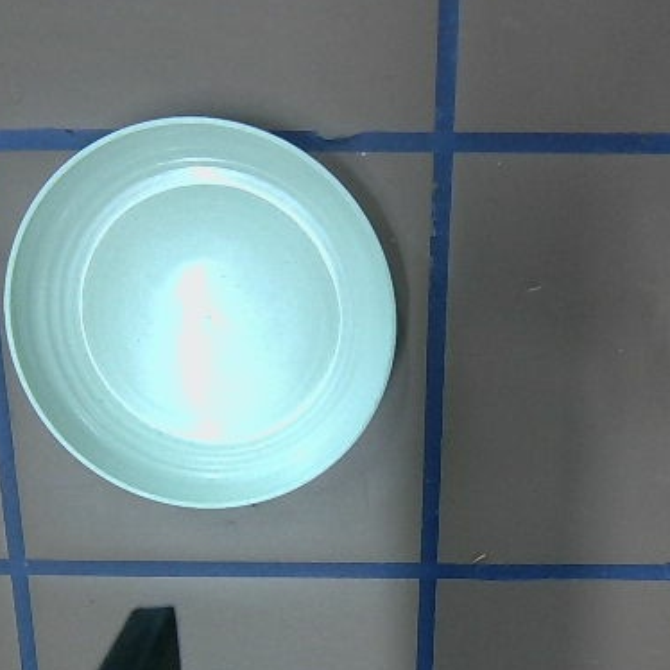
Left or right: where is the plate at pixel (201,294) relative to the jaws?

left

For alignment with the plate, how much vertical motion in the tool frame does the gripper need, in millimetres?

You need 44 millimetres up.

